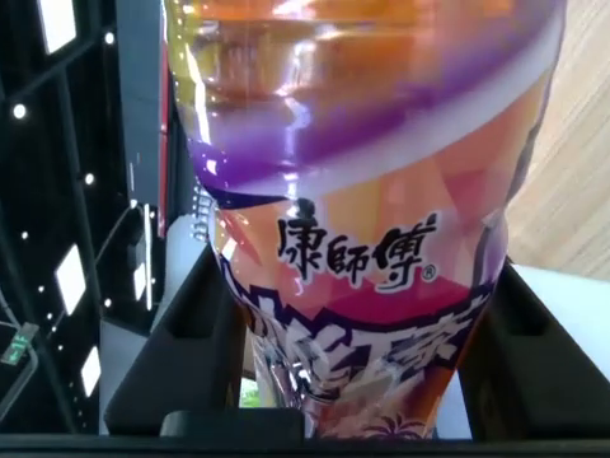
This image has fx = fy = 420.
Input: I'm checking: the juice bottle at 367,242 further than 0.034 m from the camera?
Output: yes
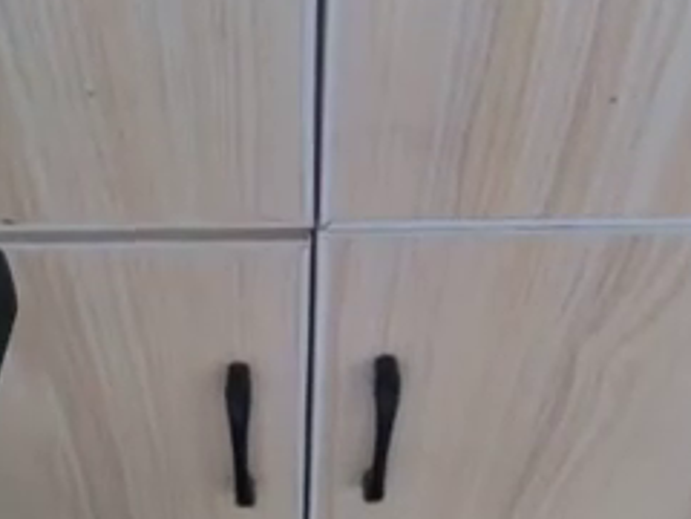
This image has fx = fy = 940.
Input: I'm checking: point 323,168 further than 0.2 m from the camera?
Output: yes
